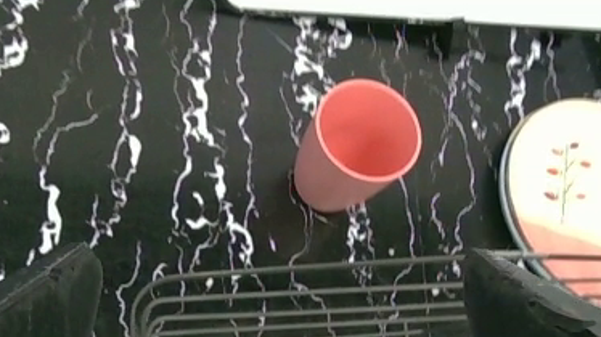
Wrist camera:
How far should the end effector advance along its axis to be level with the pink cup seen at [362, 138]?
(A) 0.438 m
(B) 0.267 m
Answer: B
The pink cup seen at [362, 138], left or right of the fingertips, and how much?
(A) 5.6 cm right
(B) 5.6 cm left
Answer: A
